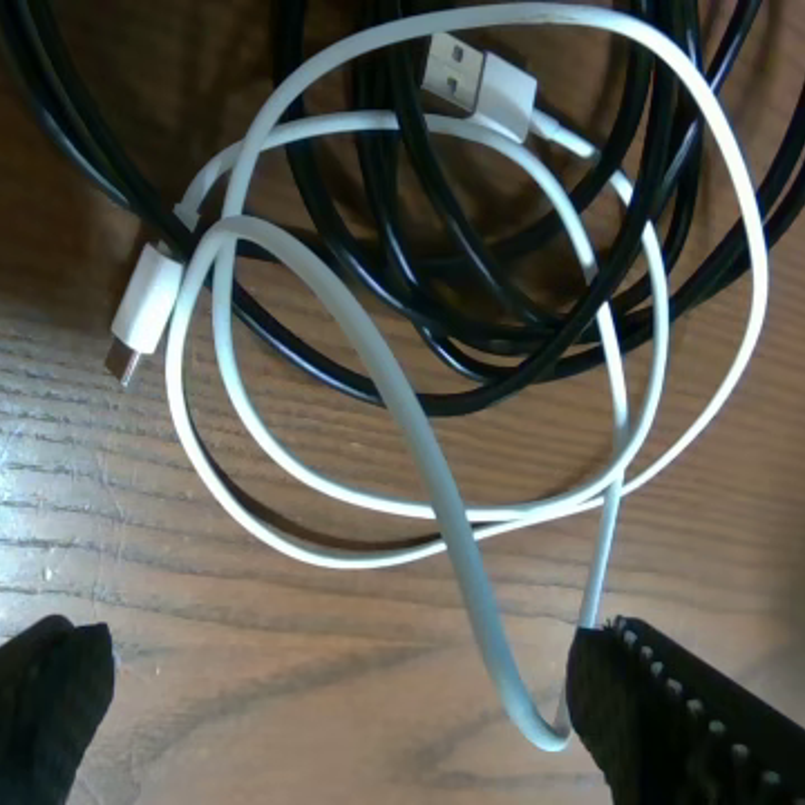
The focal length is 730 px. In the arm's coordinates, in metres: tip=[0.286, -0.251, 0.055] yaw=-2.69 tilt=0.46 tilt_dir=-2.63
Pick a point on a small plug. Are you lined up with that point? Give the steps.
Small plug: pixel (153, 289)
Going straight down, the gripper lands at: (205, 457)
Offset right in the picture ≈ -0.009 m
Offset up in the picture ≈ 0.037 m
Picture right, in the arm's axes = (cos(yaw), sin(yaw)) = (cos(-2.69), sin(-2.69)) = (-0.900, -0.436)
Picture up, in the arm's axes = (-sin(yaw), cos(yaw)) = (0.436, -0.900)
Move = offset right × picture right + offset up × picture up = -0.009 × (-0.900, -0.436) + 0.037 × (0.436, -0.900) = (0.024, -0.029) m
Goal = tip + move = (0.286, -0.251) + (0.024, -0.029) = (0.310, -0.280) m
Distance to move = √(0.024² + (-0.029)²) = 0.038 m
Lined up (within 0.02 m)? 0.038 ≥ 0.02, so no
